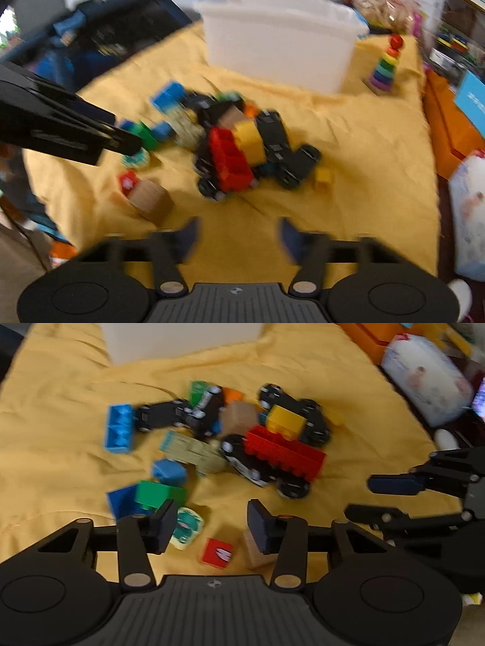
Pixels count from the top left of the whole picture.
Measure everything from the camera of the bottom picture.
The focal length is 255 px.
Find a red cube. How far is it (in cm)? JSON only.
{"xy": [217, 552], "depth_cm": 17.5}
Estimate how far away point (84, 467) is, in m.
0.224
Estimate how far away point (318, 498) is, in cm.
21.9
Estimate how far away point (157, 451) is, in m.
0.247
